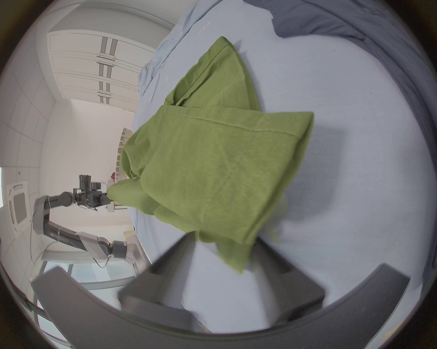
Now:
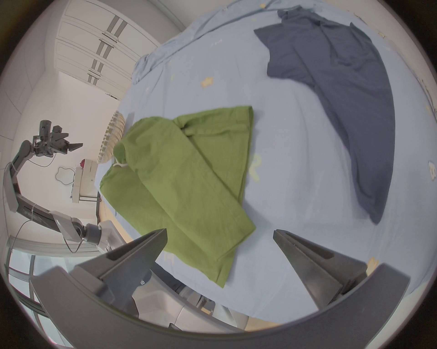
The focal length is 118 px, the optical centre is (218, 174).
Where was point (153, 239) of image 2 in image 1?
on the gripper
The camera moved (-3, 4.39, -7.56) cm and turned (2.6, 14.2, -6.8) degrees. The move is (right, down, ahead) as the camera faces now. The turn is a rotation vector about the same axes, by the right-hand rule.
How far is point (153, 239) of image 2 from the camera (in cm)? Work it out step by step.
Match in image 1: it moves with the camera, so can't triangulate
Depth ≈ 6.3 cm
